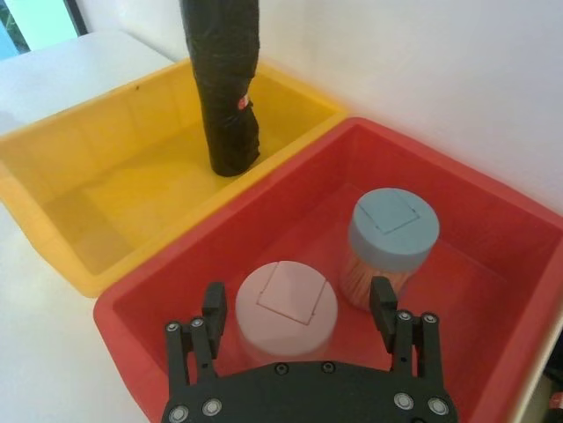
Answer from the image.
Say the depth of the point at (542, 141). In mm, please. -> The point at (542, 141) sits about 238 mm away.
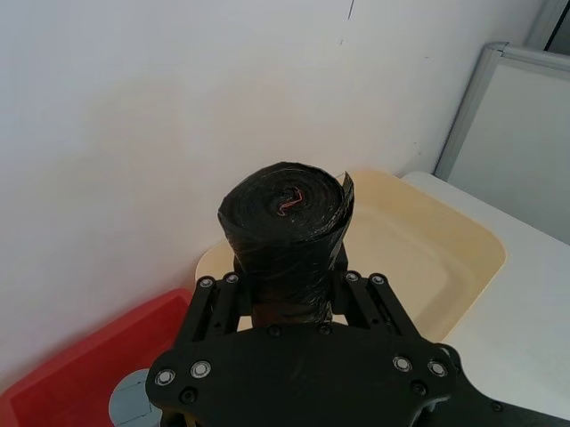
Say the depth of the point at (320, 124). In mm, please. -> The point at (320, 124) sits about 441 mm away.
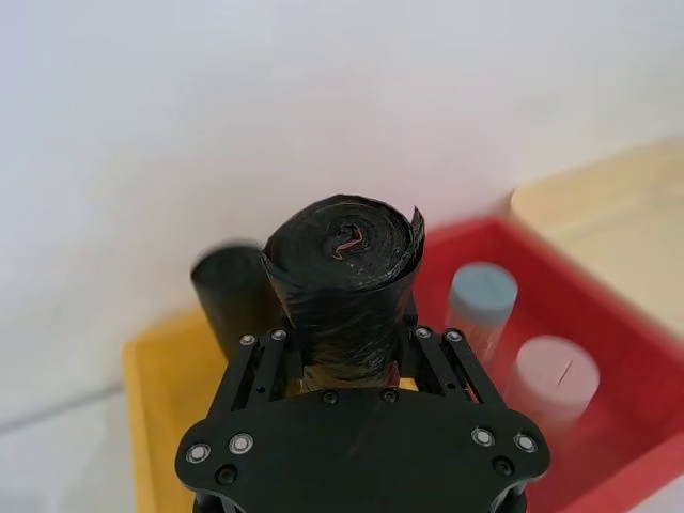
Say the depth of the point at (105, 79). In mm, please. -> The point at (105, 79) sits about 236 mm away.
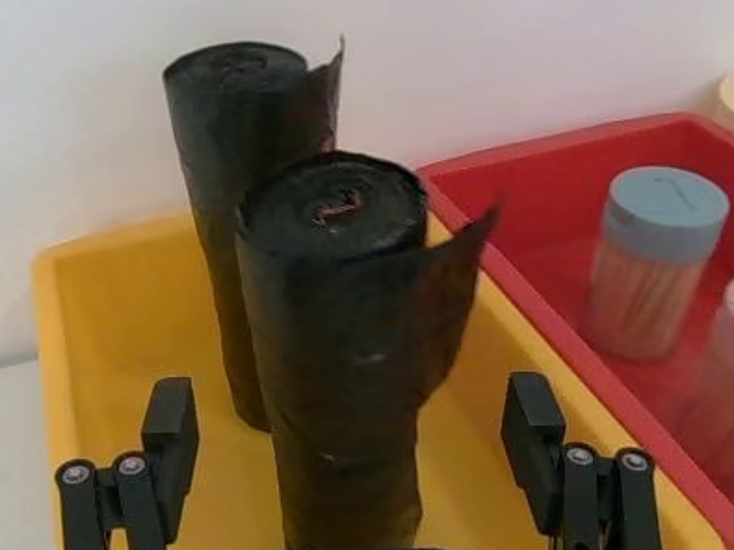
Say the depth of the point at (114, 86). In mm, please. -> The point at (114, 86) sits about 327 mm away.
